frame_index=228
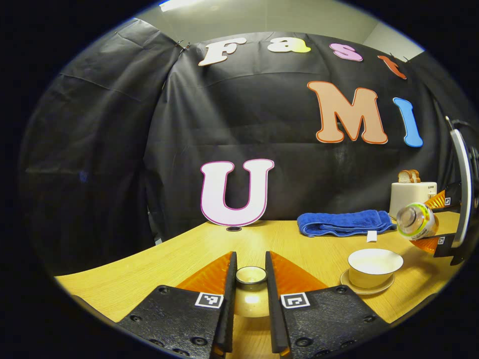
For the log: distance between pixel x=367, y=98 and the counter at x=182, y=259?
91.1 centimetres
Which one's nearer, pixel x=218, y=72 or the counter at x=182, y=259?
the counter at x=182, y=259
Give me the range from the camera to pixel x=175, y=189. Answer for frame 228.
67.3 centimetres
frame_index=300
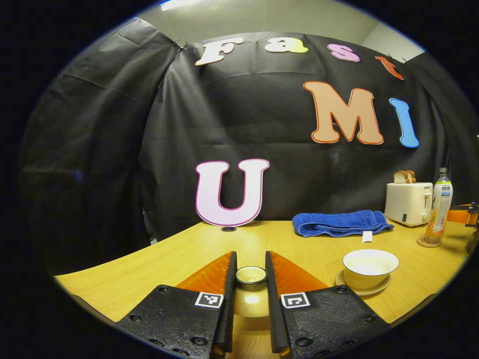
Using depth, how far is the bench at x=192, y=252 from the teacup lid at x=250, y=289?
30.9 centimetres
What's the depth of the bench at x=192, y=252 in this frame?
35.2 centimetres
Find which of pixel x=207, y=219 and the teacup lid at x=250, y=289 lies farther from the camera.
pixel x=207, y=219
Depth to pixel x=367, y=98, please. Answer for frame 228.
43.4 centimetres
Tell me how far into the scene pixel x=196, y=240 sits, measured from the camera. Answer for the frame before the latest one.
44.4 centimetres
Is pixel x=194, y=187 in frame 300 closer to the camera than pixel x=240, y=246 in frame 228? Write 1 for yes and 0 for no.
0
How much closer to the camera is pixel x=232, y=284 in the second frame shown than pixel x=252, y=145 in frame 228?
55.4 centimetres
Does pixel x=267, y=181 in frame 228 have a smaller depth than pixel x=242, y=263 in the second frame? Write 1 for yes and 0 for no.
0
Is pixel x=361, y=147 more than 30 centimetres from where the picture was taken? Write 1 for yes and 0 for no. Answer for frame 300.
1
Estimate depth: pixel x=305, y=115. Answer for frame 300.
55.0 centimetres
